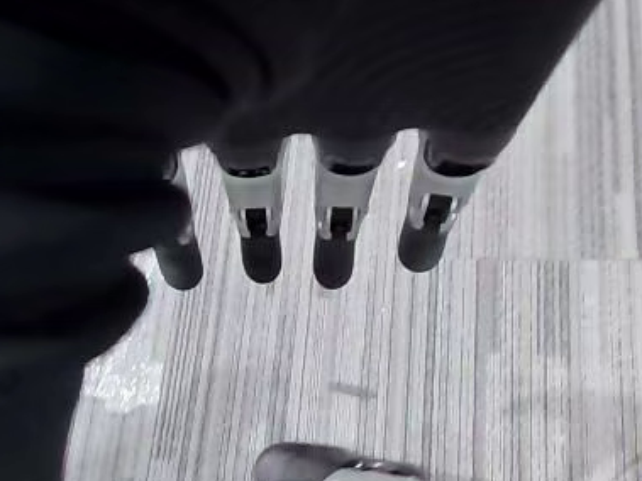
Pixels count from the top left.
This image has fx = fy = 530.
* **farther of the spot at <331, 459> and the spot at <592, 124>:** the spot at <592, 124>
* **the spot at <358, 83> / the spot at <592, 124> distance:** 71.4 cm
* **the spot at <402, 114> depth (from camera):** 10.3 cm
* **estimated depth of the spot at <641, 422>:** 58.6 cm
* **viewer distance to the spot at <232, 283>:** 68.3 cm
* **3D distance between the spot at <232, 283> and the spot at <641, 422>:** 48.5 cm
